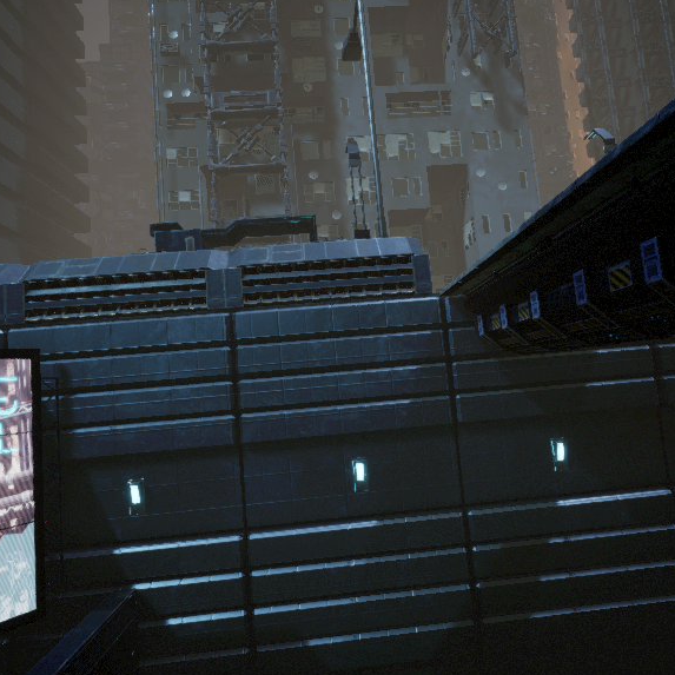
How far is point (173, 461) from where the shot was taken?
10228 mm

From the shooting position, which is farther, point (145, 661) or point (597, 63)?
point (597, 63)

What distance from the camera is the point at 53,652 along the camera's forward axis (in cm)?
738

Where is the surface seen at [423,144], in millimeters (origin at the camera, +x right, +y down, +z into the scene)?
(6028, -13372, 26568)

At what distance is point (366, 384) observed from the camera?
10.4 m

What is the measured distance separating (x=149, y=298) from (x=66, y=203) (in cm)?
3187

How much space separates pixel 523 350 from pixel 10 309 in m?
13.9

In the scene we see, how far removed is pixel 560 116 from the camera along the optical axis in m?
54.4

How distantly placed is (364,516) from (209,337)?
259 inches

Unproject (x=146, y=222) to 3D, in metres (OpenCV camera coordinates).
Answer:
(-27.62, -16.64, 56.25)

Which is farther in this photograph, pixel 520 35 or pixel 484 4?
pixel 520 35

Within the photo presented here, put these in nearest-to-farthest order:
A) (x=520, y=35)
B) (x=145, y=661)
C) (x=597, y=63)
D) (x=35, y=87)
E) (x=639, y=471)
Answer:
(x=145, y=661), (x=639, y=471), (x=35, y=87), (x=597, y=63), (x=520, y=35)

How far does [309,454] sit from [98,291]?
24.8ft

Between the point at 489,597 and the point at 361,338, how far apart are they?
7767mm

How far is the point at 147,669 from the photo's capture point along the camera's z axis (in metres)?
9.40

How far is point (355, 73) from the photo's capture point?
88.9 ft

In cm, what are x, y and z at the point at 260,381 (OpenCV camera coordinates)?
(-207, 121, 1032)

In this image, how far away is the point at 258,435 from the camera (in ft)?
33.3

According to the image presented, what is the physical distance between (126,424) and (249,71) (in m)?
24.7

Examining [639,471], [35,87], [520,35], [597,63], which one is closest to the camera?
[639,471]

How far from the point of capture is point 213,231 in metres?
14.0

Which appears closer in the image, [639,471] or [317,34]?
[639,471]

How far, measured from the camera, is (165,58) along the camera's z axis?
1061 inches
